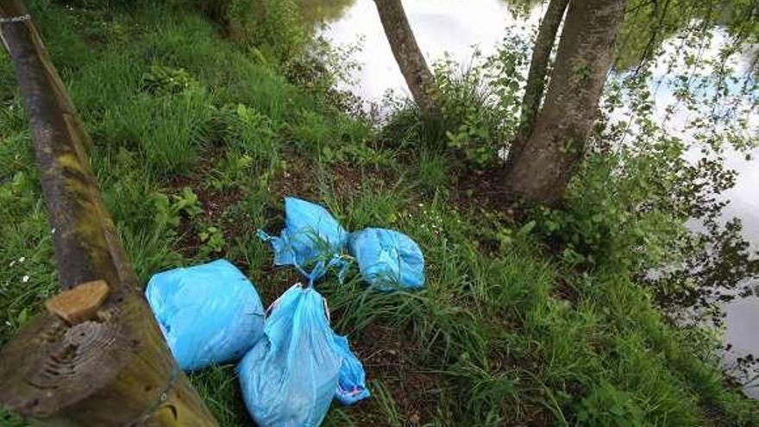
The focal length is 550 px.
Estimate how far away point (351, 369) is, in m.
1.995
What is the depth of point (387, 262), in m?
2.467
